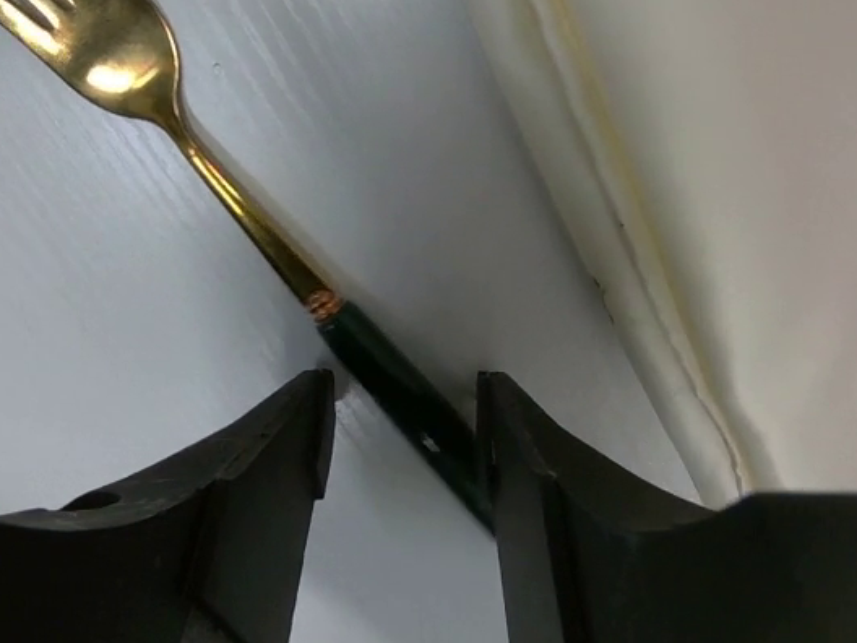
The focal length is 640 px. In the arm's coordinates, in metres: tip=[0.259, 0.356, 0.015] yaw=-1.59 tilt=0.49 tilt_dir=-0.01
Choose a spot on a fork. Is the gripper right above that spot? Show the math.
Fork: at (73, 7)
Where the gripper would land: (403, 385)
Error right in the picture ≈ -0.060 m
Error up in the picture ≈ 0.081 m
Picture right, in the arm's axes = (cos(yaw), sin(yaw)) = (cos(-1.59), sin(-1.59)) = (-0.019, -1.000)
Picture up, in the arm's axes = (-sin(yaw), cos(yaw)) = (1.000, -0.019)
Move = error right × picture right + error up × picture up = -0.060 × (-0.019, -1.000) + 0.081 × (1.000, -0.019) = (0.082, 0.058) m
Target = tip + move = (0.259, 0.356) + (0.082, 0.058) = (0.341, 0.414) m
Distance to move = √(0.082² + 0.058²) = 0.100 m
Lined up (within 0.02 m)? 0.100 ≥ 0.02, so no
